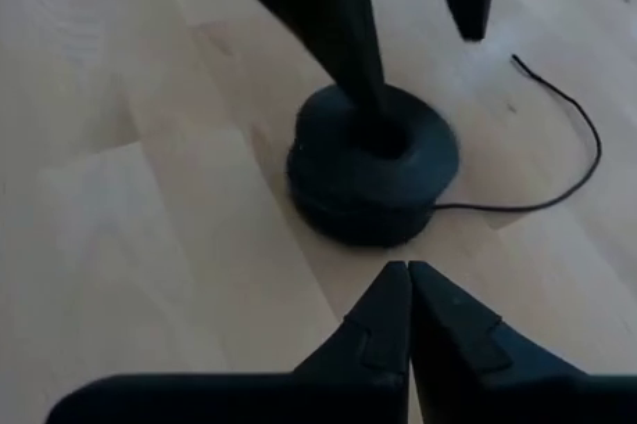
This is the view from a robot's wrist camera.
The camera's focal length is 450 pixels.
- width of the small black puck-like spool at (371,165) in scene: 6.5 centimeters
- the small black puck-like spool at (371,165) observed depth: 17.9 centimeters
